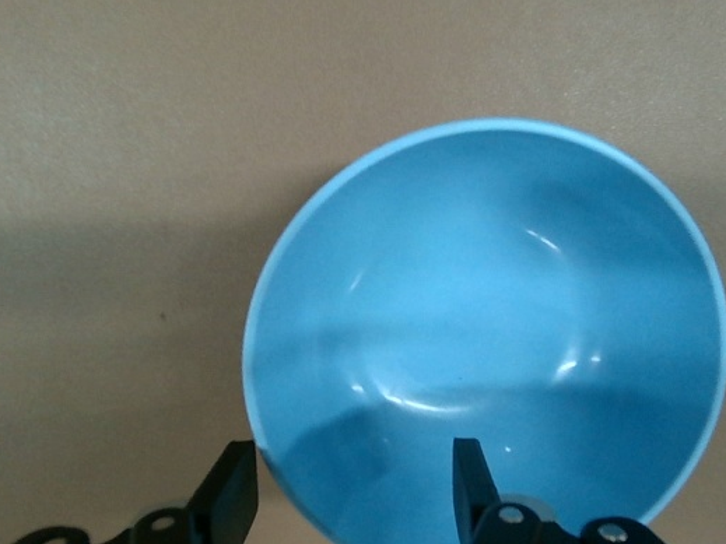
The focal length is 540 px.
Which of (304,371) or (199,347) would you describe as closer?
(304,371)

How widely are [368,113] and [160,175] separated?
0.076m

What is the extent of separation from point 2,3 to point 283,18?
9.3cm

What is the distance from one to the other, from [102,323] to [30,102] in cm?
8.0

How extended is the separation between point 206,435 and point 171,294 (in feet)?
0.181

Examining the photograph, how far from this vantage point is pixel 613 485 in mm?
167

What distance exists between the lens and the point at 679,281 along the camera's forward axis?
15.3 cm

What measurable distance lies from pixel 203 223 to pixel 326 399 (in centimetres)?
7.6

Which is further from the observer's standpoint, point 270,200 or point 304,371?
point 270,200

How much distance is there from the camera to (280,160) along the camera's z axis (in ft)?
0.630

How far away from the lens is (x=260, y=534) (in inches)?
8.45

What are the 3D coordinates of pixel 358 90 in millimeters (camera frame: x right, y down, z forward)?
(-1, -64, 189)

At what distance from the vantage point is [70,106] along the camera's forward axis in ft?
0.619

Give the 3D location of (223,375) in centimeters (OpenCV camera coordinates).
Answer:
(-5.2, 3.8, 20.4)

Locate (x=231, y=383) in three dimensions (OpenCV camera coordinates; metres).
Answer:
(-0.049, 0.042, 0.205)

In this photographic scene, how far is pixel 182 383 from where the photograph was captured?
205 mm

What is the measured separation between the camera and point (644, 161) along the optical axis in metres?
0.193

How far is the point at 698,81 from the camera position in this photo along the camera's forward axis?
0.188 metres

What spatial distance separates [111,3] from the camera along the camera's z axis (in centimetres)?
18.3

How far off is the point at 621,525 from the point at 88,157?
19.2 cm
